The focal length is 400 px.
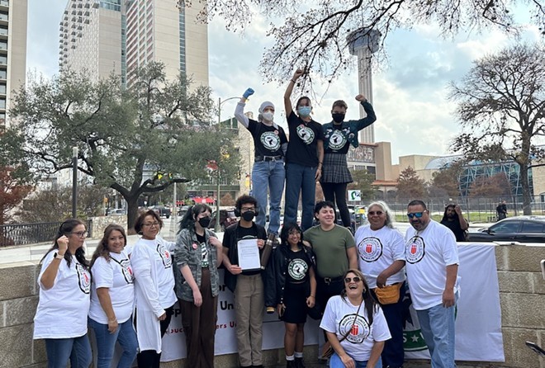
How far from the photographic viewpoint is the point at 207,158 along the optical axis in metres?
25.4

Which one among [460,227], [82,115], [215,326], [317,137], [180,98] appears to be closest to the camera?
[215,326]

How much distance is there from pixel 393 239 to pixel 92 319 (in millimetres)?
3027

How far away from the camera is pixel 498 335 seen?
4645 millimetres

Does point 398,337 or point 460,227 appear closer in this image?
point 398,337

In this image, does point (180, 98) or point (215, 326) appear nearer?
point (215, 326)

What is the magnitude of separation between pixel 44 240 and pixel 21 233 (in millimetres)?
1200

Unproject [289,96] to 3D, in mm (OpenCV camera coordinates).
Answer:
(223, -1146, 5305)

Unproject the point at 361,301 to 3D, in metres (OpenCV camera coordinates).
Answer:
(0.81, 1.07, 3.66)

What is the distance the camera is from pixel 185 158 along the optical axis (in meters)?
24.2

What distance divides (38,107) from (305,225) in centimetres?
2134

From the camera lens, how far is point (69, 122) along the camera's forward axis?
2214 cm

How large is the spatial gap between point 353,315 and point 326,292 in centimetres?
71

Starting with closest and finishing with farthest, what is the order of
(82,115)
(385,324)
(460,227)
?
(385,324), (460,227), (82,115)

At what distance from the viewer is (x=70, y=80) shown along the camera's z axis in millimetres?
22938

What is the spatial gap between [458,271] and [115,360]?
3965 mm

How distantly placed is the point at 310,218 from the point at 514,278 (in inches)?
99.2

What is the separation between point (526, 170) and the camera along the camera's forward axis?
952 inches

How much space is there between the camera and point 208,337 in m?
4.15

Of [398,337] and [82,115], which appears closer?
[398,337]

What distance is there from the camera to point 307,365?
4.85 m

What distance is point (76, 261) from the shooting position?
3475 millimetres

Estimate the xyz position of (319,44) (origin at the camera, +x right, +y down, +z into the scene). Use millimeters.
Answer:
(928, -2720, 7887)
